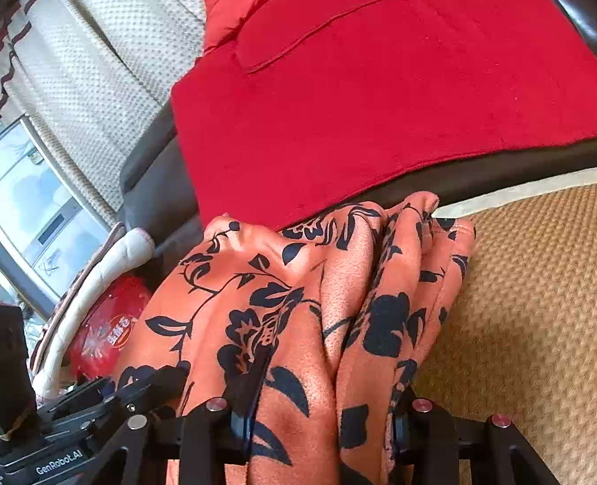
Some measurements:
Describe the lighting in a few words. bright, with daylight from a window
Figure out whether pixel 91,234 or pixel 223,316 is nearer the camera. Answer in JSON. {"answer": "pixel 223,316"}
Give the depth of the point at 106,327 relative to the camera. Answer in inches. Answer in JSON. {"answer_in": 21.0}
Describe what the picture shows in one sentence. Black gripper jaws are at an orange cloth with a dark floral pattern, with a red cloth on a dark sofa, a woven tan surface and a window around it.
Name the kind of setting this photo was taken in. indoors, by a dark sofa and a window
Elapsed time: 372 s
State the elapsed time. 372 s
